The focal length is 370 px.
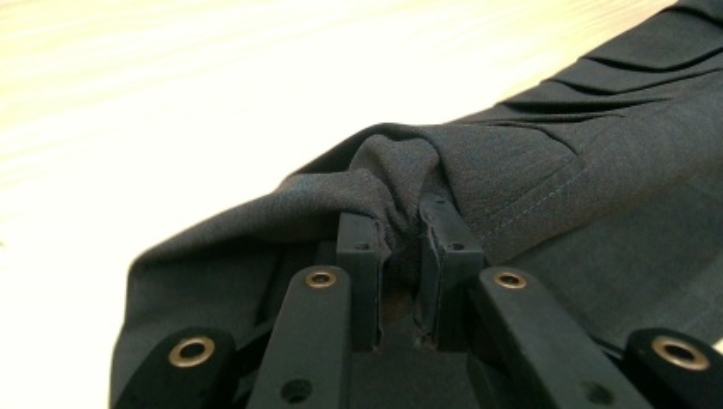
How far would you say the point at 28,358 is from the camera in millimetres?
165

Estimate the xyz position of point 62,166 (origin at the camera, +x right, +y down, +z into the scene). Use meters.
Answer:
(-0.187, -0.024, 0.229)

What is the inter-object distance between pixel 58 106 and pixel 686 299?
1.390 ft

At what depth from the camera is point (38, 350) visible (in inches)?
6.59

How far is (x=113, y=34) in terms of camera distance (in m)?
0.316

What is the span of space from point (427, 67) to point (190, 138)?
20.0 centimetres

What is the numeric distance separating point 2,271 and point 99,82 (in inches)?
6.18

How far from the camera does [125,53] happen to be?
301 millimetres

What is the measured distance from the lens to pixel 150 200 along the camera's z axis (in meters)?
0.219

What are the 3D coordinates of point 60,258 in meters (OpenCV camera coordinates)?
(-0.159, 0.028, 0.194)

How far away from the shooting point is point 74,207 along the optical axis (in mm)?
212

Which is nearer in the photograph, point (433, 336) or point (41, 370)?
point (433, 336)

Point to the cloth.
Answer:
(529, 171)

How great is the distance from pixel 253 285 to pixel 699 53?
0.422 metres

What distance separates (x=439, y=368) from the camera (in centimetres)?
18.2

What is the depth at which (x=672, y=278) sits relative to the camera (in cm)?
21.9

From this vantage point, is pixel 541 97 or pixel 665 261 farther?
pixel 541 97

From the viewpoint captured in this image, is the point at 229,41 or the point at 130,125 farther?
the point at 229,41
